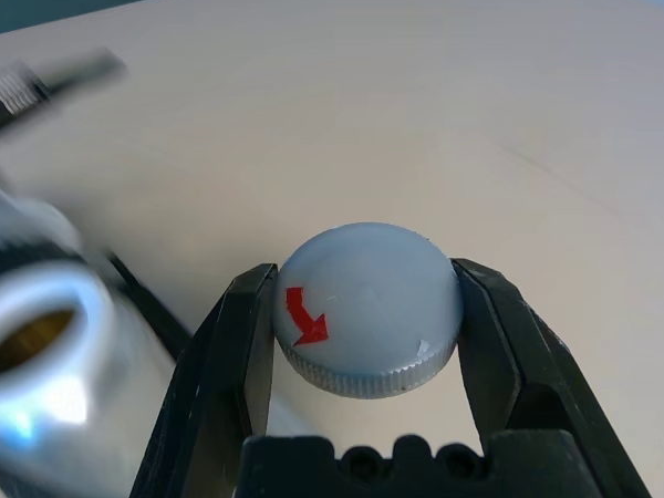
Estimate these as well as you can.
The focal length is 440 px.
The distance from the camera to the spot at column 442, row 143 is 0.467 metres.
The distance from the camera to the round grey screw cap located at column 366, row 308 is 0.114 metres.
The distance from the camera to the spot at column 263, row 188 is 0.407 metres.
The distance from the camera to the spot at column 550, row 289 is 0.346 metres.
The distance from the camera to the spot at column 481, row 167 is 0.442 metres.
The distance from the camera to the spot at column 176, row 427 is 0.074 metres.
